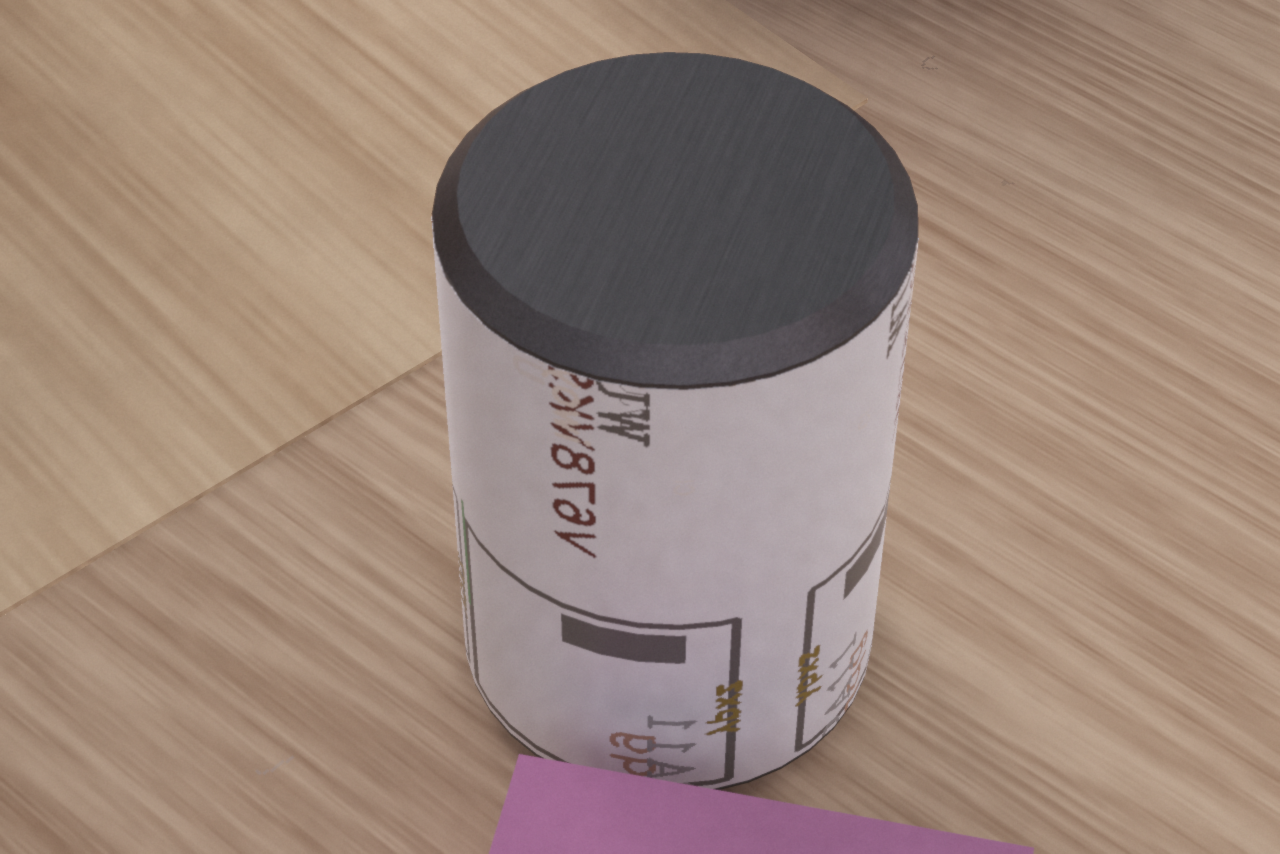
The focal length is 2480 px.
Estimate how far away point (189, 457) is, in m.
0.483
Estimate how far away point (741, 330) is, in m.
0.354
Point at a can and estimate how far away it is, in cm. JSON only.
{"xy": [672, 409], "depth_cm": 35.6}
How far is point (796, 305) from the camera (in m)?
0.357
